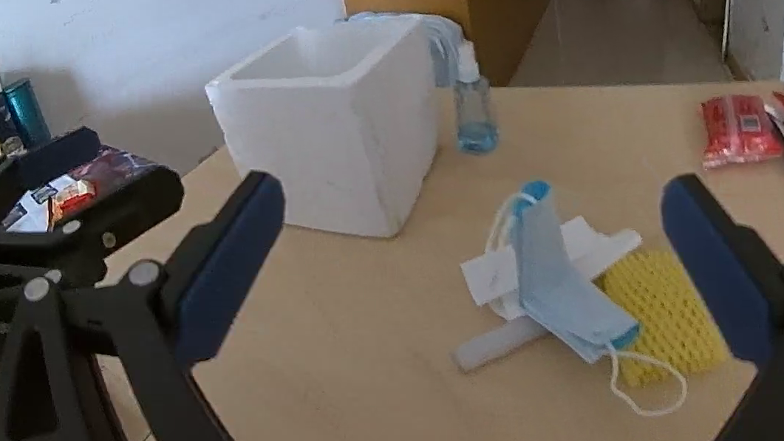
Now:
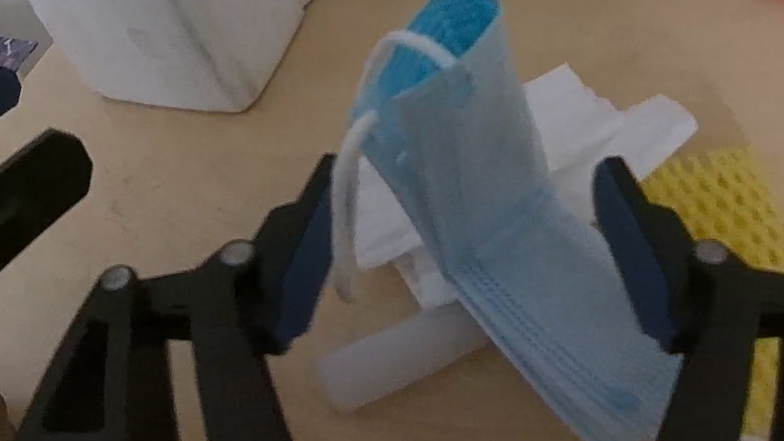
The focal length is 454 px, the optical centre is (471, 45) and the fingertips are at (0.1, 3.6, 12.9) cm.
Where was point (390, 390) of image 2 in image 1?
[492, 358]
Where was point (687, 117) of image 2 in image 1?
[638, 238]
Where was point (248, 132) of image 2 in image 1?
[398, 249]
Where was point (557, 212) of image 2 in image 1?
[574, 275]
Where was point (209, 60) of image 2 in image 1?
[384, 208]
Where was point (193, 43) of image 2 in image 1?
[377, 198]
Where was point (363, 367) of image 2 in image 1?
[478, 347]
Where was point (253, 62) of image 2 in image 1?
[401, 209]
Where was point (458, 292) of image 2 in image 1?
[525, 310]
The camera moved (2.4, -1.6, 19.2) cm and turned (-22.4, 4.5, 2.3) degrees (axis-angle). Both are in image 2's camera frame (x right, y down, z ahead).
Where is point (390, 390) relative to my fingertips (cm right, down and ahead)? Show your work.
In image 1: (492, 358)
Lens distortion: large, but it mostly cancels out here
Corrected for the turn = (492, 358) rotated by (22.4, -4.5, -2.3) degrees = (463, 143)
Shift in y = 143 - 390 = -247 px
Pixels from centre = 143 - 45 = 98 px
Depth = (focal length · move down - pixels from centre · move ahead) / shift = (454 · (-1.6) - 98 · 19.2) / (-247) = (-726.4 - 1881.6) / (-247) = -2608 / (-247) = 10.6 cm
Right of the camera ≈ -2.5 cm
Down from the camera ≈ 10.4 cm
Offset = (right, down, depth) - fingertips = (-2.5, 10.4, 10.6) - (0.1, 3.6, 12.9) = (-2.6, 6.8, -2.3) cm
Is that point where the fingertips would close? no
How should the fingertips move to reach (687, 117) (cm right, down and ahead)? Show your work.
In image 1: (638, 238)
Lens distortion: too large to triangulate
Estimated depth ≈ 15.7 cm
Right of the camera ≈ 8.2 cm
Down from the camera ≈ 2.7 cm
Offset = (right, down, depth) - fingertips = (8.2, 2.7, 15.7) - (0.1, 3.6, 12.9) = (8.1, -0.9, 2.8) cm
Is that point where the fingertips would close? no
